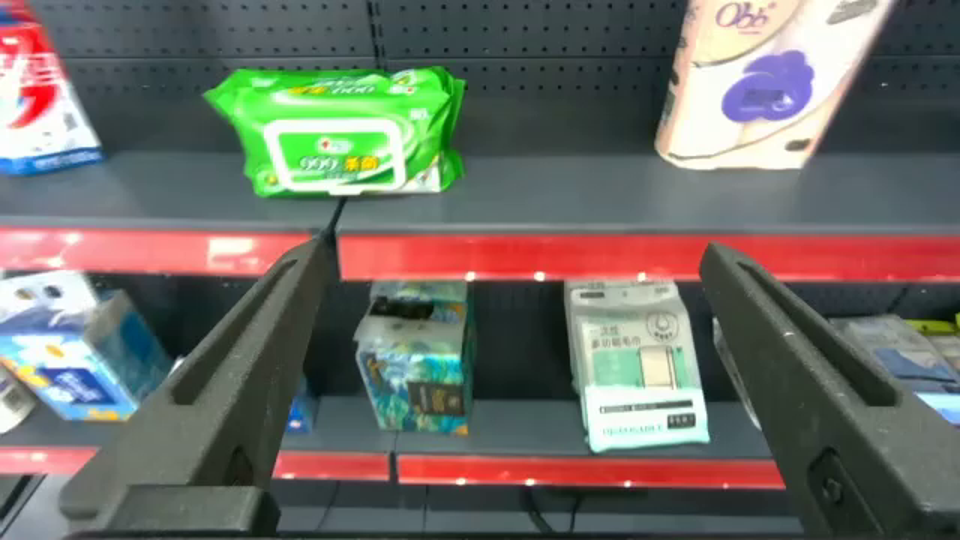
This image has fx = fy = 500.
[request] What distance separates the toilet rolls from the camera? Tell me briefly.
[reply] About 44.4 cm.
[request] length the green wet-wipe pack please
Tell me briefly.
[reply] 19.3 cm.
[request] Now find how far the toilet rolls is from the green wet-wipe pack. Tell me briefly.
[reply] ~38.3 cm
[request] how wide the green wet-wipe pack is? Tell me briefly.
[reply] Close to 11.2 cm.
